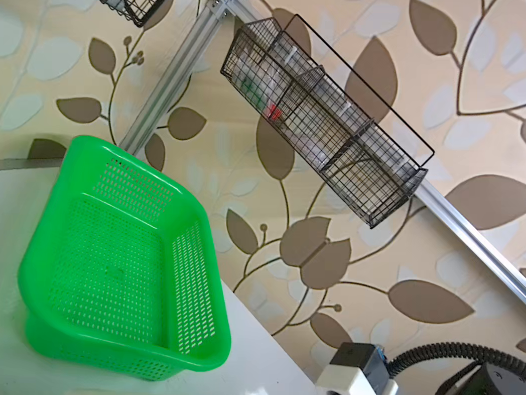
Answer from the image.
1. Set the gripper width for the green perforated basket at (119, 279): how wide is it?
around 26.5 cm
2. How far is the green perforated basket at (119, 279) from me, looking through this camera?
around 52.2 cm
